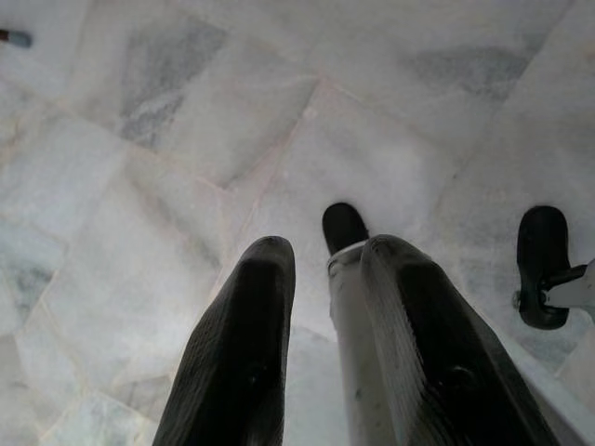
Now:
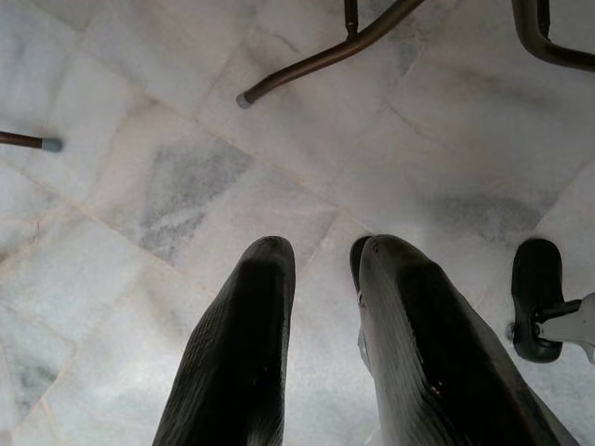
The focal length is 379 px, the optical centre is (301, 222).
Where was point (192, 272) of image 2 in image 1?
[176, 157]
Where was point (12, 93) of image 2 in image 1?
out of view
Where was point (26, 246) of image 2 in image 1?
[6, 149]
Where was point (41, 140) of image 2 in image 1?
[7, 34]
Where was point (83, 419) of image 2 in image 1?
[82, 316]
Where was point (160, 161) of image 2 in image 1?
[133, 46]
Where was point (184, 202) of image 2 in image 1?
[161, 86]
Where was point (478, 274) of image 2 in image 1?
[465, 129]
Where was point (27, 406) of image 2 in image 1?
[27, 308]
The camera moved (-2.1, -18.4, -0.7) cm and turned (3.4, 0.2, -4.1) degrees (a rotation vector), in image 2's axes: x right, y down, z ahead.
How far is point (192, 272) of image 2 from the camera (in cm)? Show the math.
Match in image 1: (176, 157)
Lens distortion: small
With the camera's turn undone = (176, 157) rotated by (-3.4, -0.2, 4.1) degrees = (180, 171)
Parallax in y = 171 - 272 = -101 px
Pixels from centre = 171 - 222 = -51 px
Depth = (focal length * move down - pixels from centre * move ahead) / parallax = (379 * (-18.4) - (-51) * (-0.7)) / (-101) = (-6973.6 - 35.7) / (-101) = -7009.3 / (-101) = 69.4 cm
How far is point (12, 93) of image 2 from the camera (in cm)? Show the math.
Match in image 1: out of view, so can't triangulate
Estimated depth: about 74.8 cm
